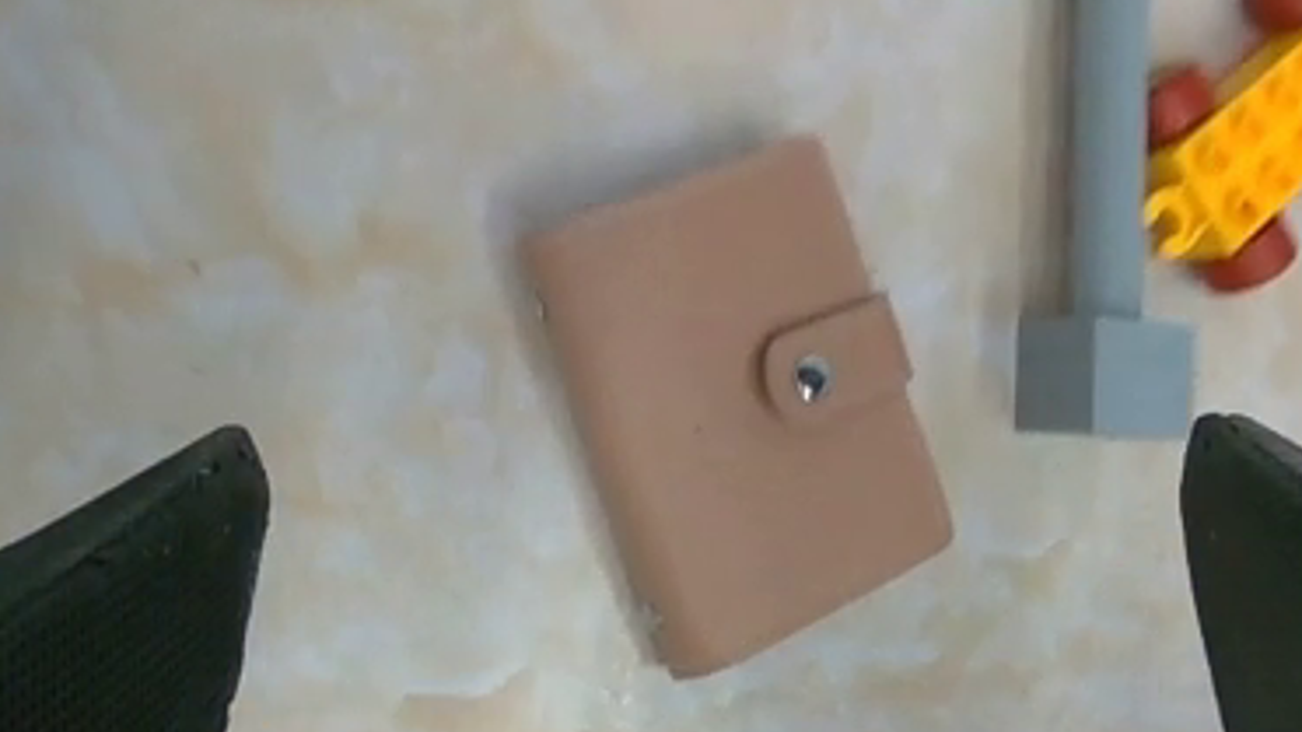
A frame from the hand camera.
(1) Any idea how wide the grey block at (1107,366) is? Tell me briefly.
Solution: 0.029 m or so.
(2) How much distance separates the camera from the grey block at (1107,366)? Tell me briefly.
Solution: Its depth is about 0.370 m.
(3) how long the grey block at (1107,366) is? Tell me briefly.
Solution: I make the grey block at (1107,366) about 0.043 m.
